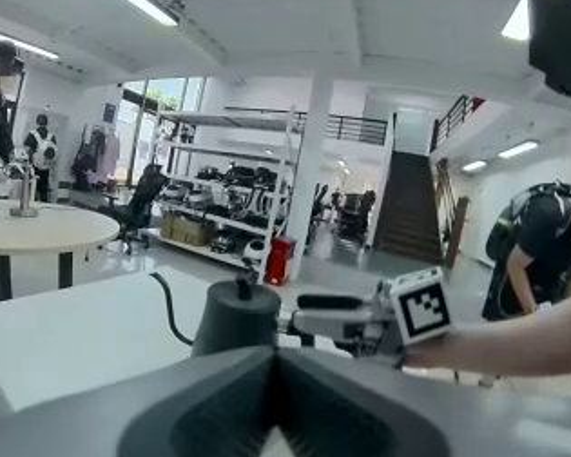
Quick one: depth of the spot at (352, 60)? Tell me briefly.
Looks like 2.74 m.
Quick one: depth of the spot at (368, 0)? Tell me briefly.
Looks like 1.89 m.
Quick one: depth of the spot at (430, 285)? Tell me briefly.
Looks like 0.30 m.
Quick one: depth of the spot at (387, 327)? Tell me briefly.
Looks like 0.31 m.
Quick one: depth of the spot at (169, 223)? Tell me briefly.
Looks like 3.24 m.
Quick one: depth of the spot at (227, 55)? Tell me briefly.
Looks like 3.31 m.
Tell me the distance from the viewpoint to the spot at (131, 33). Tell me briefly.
Looks like 2.80 m.
